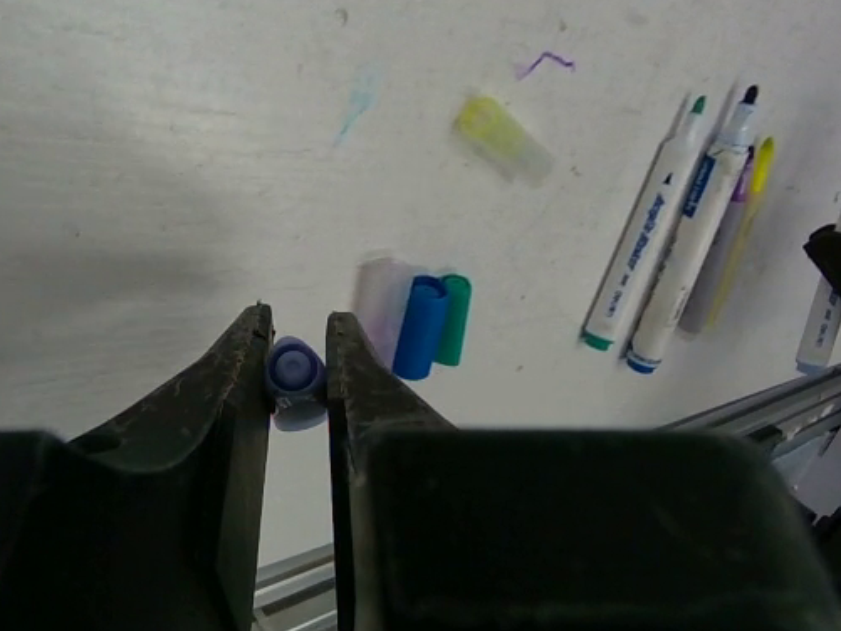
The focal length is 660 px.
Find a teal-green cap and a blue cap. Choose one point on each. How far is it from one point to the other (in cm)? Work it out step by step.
Teal-green cap: pixel (450, 344), depth ≈ 22.1 cm
Blue cap: pixel (428, 296), depth ≈ 20.3 cm
Gap across the image ≈ 2.0 cm
Depth gap = 22.1 − 20.3 = 1.8 cm
Total distance = √(gap across the image² + depth gap²) = √(2.0² + 1.8²) = 2.7 cm
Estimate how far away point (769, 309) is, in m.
0.417
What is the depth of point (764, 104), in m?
0.294
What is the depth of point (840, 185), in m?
0.390
